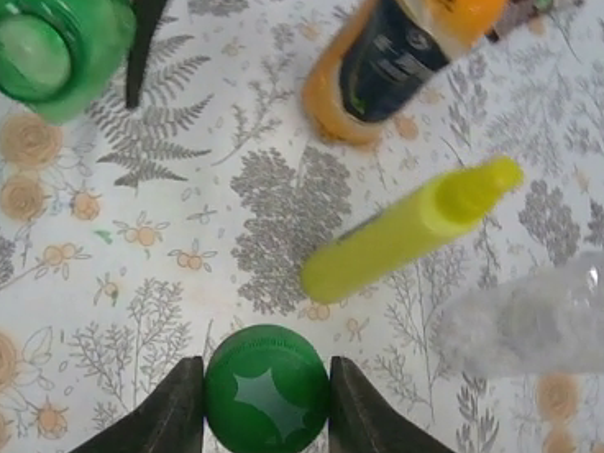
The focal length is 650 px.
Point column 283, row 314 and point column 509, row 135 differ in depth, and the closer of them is point column 283, row 314.
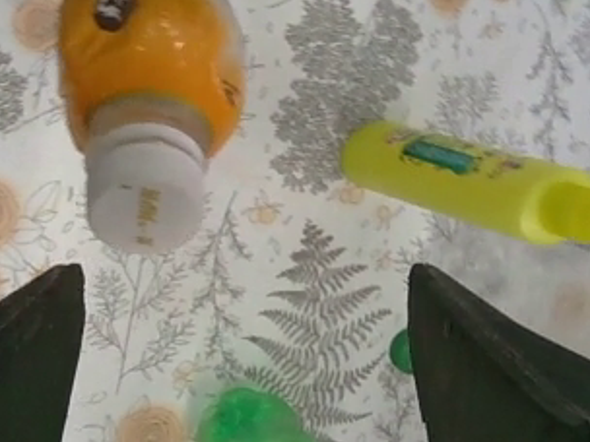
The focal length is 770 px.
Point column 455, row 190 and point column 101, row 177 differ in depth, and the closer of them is point column 101, row 177.
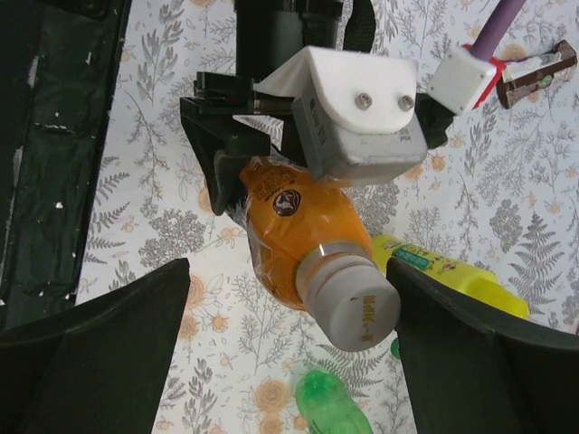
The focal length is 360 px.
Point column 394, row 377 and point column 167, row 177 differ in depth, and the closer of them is point column 167, row 177.
